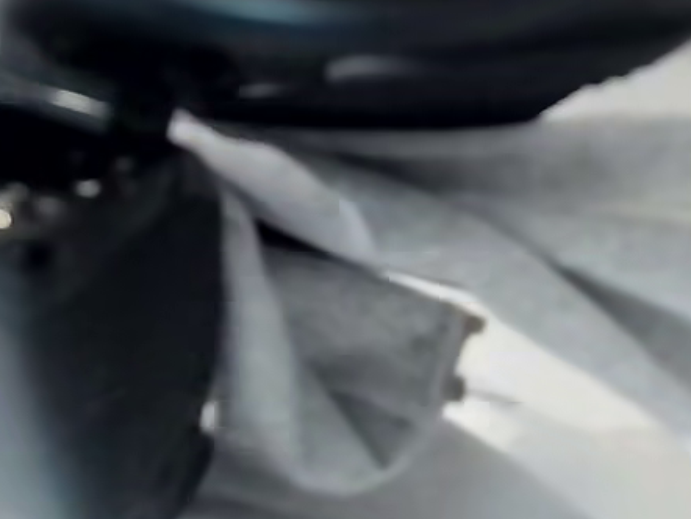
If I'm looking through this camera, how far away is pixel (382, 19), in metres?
0.05

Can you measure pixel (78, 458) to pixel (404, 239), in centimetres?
5

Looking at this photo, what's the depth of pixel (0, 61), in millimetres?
53

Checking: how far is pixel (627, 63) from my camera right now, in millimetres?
63

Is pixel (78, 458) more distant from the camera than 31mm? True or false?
true

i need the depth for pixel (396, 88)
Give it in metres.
0.06

